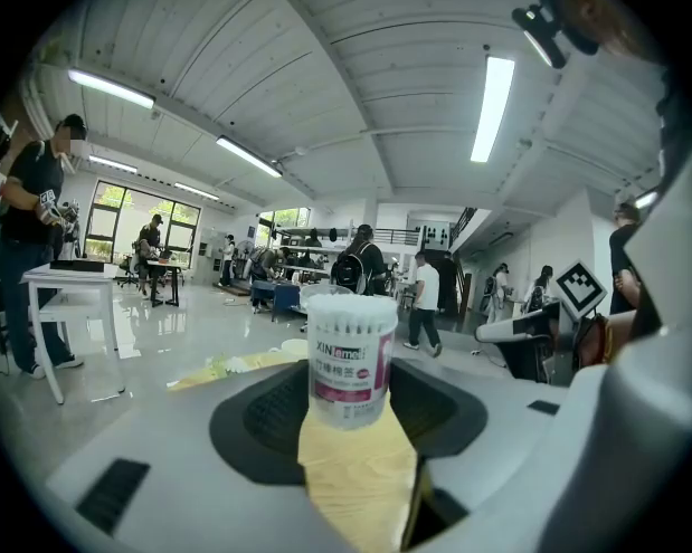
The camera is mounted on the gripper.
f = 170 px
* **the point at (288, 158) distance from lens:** 2.53 meters
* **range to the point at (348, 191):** 3.50 meters
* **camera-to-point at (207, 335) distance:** 1.71 meters
